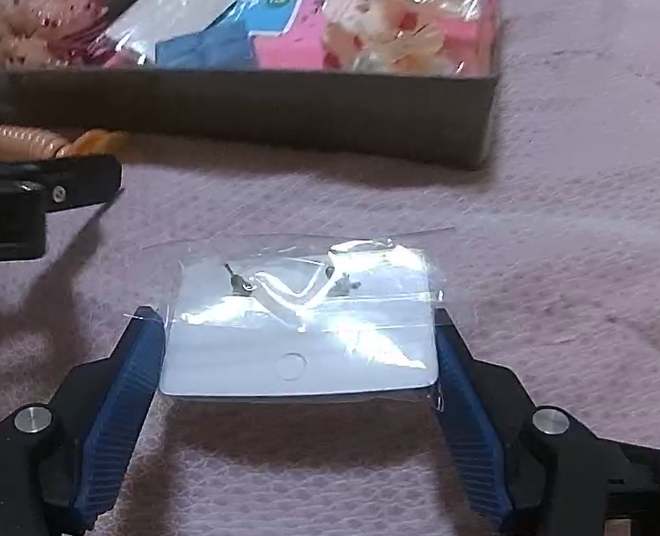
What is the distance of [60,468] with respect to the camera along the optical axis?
0.068 m

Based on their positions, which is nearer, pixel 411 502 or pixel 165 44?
pixel 411 502

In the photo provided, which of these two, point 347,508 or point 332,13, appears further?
point 332,13

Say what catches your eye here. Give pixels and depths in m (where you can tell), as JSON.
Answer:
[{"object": "pink printed bedspread", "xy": [589, 178], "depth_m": 0.163}, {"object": "clear earring packet", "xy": [305, 320]}]

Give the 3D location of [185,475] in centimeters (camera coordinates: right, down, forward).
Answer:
(-3.6, 5.5, 12.3)

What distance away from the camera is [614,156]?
0.545 feet

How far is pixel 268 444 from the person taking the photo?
128 millimetres

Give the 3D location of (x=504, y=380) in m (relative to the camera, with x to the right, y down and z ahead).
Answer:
(0.033, 0.022, 0.093)

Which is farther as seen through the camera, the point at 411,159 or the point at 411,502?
the point at 411,159

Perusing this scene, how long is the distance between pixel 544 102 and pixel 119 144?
0.578 ft

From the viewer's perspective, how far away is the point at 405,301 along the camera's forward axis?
121 mm

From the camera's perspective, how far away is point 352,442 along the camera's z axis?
0.414 feet

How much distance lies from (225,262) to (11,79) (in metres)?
0.153

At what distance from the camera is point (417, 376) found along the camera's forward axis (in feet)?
0.355

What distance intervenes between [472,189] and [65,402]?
14.0 cm

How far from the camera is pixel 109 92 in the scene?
182 mm

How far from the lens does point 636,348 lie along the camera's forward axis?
0.126 metres

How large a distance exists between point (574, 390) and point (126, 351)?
10.9cm
